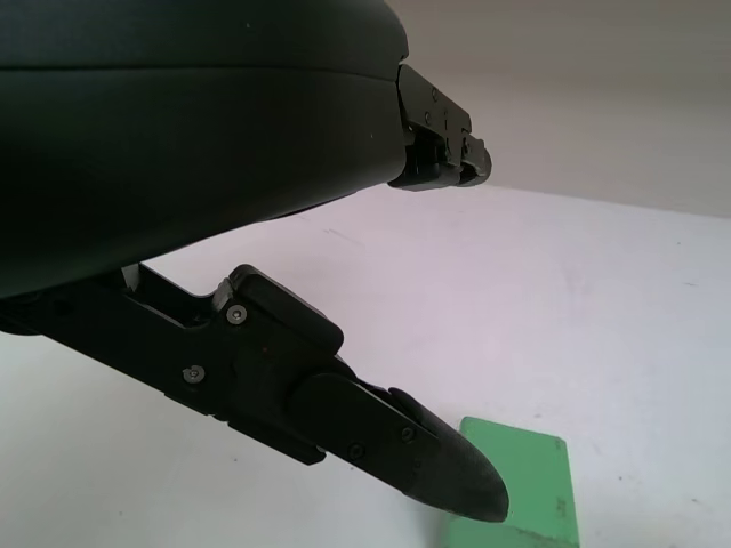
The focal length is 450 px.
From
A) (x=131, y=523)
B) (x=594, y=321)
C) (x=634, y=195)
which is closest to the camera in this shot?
(x=131, y=523)

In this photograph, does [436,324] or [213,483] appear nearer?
[213,483]

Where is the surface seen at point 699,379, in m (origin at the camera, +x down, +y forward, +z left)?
(0.065, 0.262, -0.198)

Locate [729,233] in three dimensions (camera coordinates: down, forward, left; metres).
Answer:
(-0.033, 0.400, -0.329)

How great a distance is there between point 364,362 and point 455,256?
0.137 metres

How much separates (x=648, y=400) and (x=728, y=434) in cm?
3.7

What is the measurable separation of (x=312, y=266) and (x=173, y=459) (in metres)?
0.175

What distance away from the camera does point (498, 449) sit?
176 mm

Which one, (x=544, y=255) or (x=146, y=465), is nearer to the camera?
(x=146, y=465)

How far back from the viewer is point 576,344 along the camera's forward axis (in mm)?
287

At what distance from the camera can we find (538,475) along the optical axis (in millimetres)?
166

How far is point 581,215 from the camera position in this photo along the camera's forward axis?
1.391 ft

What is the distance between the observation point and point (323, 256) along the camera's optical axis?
1.219 ft

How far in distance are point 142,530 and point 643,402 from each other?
26.5 cm

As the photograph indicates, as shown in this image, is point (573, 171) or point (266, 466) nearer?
point (266, 466)

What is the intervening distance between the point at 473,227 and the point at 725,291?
194mm

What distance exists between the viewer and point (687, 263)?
360 millimetres

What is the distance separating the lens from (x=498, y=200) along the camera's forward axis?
447 millimetres

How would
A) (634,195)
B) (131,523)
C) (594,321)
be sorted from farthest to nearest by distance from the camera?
(634,195) → (594,321) → (131,523)

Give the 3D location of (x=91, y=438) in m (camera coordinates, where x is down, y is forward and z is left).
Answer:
(0.091, 0.238, 0.146)

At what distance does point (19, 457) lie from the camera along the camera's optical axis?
0.756 ft

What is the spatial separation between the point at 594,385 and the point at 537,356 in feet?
0.115

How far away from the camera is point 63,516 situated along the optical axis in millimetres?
205
